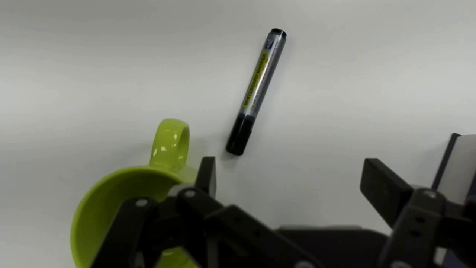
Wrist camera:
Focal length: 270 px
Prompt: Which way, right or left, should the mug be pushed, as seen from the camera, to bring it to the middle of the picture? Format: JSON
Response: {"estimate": "right"}

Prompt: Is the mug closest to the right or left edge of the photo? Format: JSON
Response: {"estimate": "left"}

